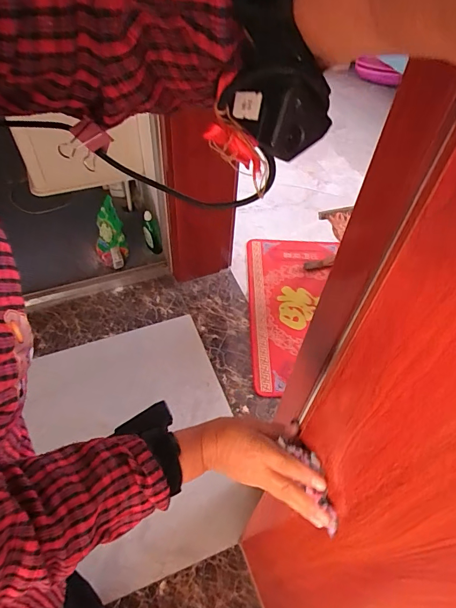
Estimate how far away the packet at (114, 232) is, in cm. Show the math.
Edges: (106, 195), (123, 268)
True size ≈ 30.1 cm
Apparent size = √((123 − 106)² + (268 − 195)²) = 75 px
Focal length ≈ 390 px
Depth = focal length × true size ÷ apparent size = 390 × 30.1 ÷ 75 = 156.5 cm
